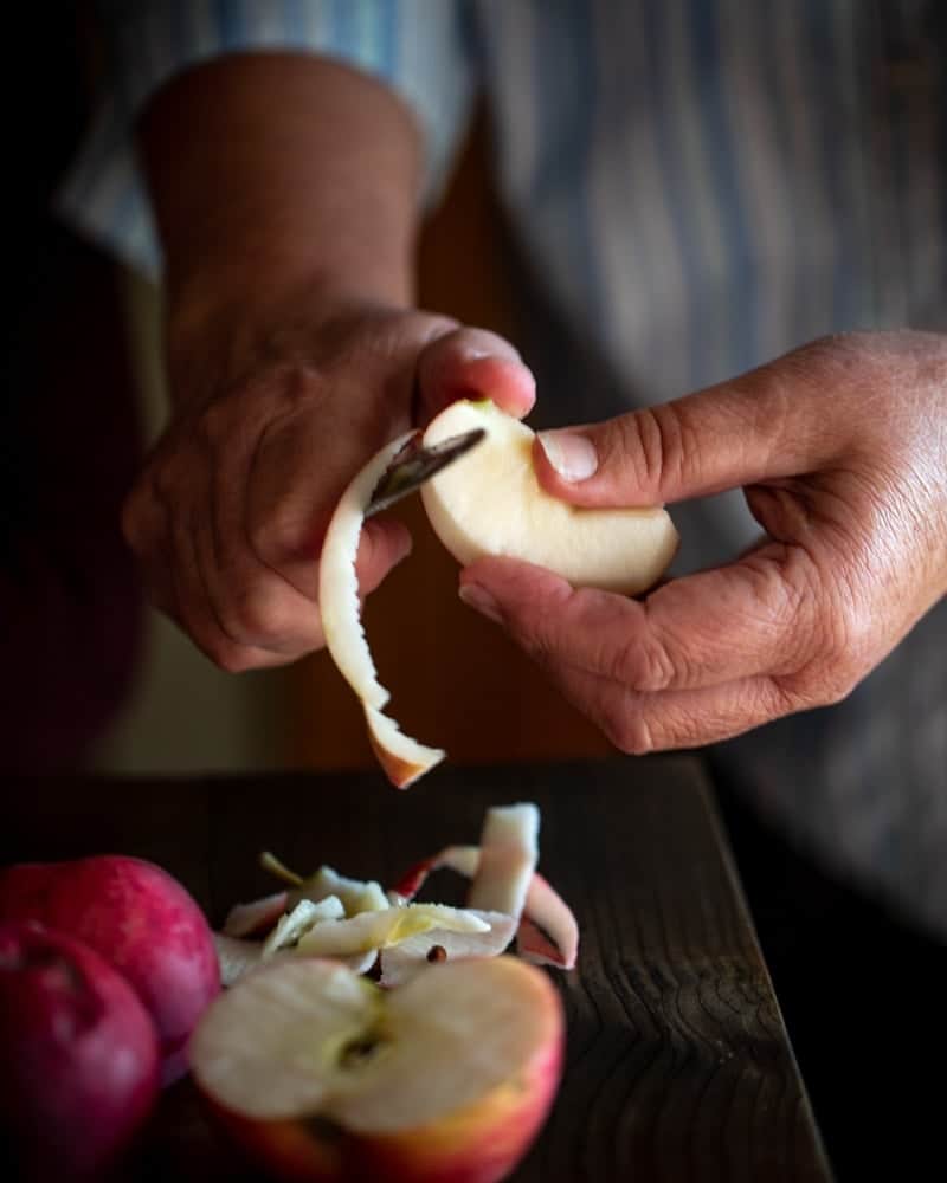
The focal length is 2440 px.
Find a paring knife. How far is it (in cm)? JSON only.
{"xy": [419, 466], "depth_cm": 55.3}
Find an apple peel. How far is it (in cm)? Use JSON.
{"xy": [350, 624], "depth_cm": 56.0}
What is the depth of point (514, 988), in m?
0.494
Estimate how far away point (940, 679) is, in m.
0.837
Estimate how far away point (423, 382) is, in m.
0.615
